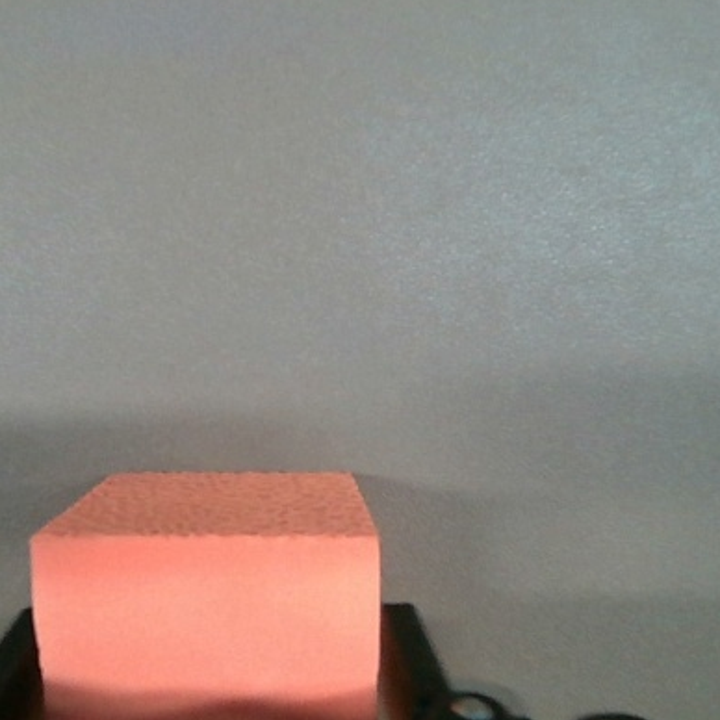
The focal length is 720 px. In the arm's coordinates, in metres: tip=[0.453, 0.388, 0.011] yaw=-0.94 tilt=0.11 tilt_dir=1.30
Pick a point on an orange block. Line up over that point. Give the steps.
Orange block: at (210, 613)
Spot straight below the gripper: (220, 628)
Offset right in the image ≈ 0.004 m
Offset up in the image ≈ 0.019 m
Image right, in the arm's axes = (cos(yaw), sin(yaw)) = (cos(-0.94), sin(-0.94)) = (0.590, -0.808)
Image up, in the arm's axes = (-sin(yaw), cos(yaw)) = (0.808, 0.590)
Move = offset right · image right + offset up · image up = 0.004 · (0.590, -0.808) + 0.019 · (0.808, 0.590) = (0.018, 0.008) m
Target = tip + move = (0.453, 0.388) + (0.018, 0.008) = (0.471, 0.396) m
Length of the move = √(0.018² + 0.008²) = 0.01970 m
Lined up before moving (within 0.02 m)? 0.01970 < 0.02, so yes
